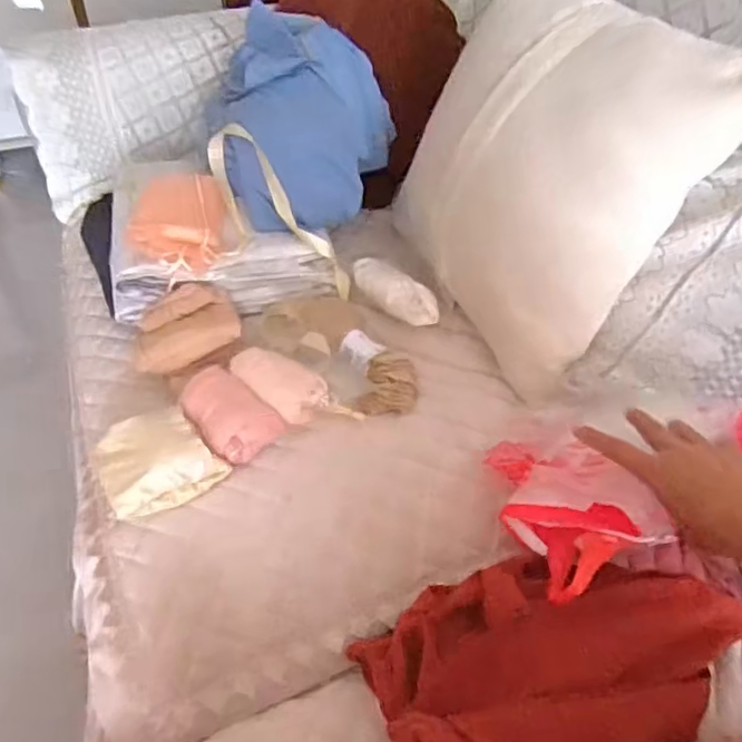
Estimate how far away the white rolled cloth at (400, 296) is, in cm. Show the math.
Edges: (352, 266), (439, 320)
Physical size ≈ 12.4 cm
Size in the image = √((439 - 352)² + (320 - 266)²) = 102 px
Focal length ≈ 670 px
Depth = focal length × physical size / size in the image = 670 × 12.4 / 102 = 81.5 cm
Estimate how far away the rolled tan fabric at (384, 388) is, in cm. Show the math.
Edges: (386, 351), (386, 415)
Physical size ≈ 7.0 cm
Size in the image = 415 - 351 = 64 px
Depth = focal length × physical size / size in the image = 670 × 7.0 / 64 = 73.3 cm
